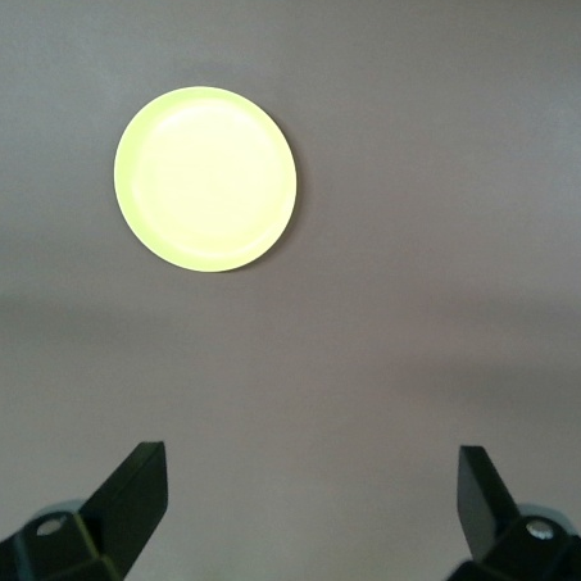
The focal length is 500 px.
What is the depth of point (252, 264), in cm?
53.3
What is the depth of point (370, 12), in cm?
48.6
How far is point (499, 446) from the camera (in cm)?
57.2
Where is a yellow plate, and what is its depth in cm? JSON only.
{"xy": [203, 164], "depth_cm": 51.0}
